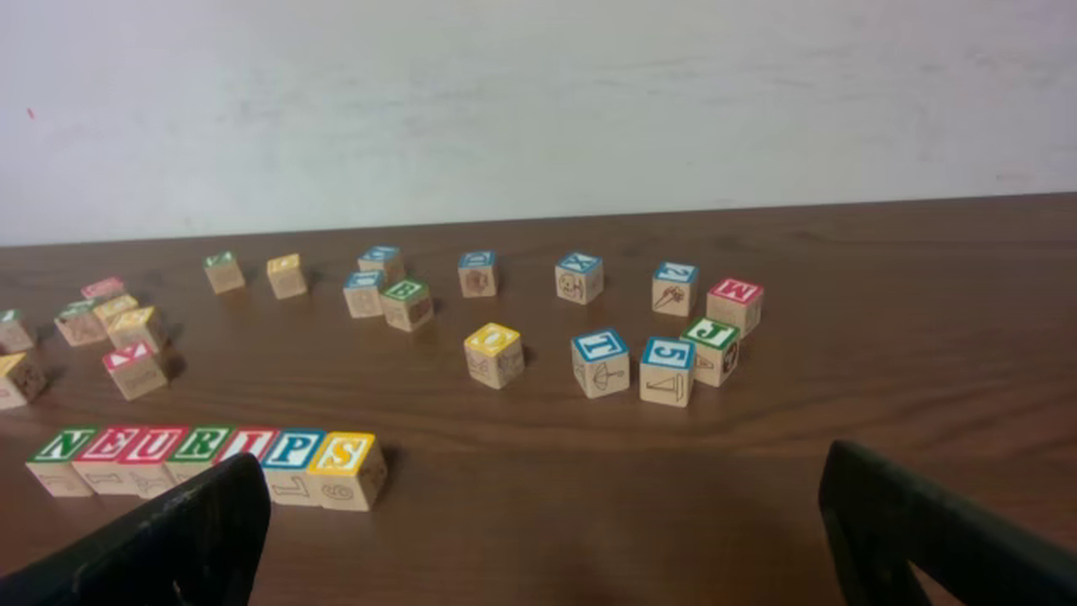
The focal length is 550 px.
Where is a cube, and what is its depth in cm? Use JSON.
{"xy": [667, 361], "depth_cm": 33.7}
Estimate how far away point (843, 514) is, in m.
0.09
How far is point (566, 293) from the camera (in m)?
0.47
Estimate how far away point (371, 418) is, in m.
0.37
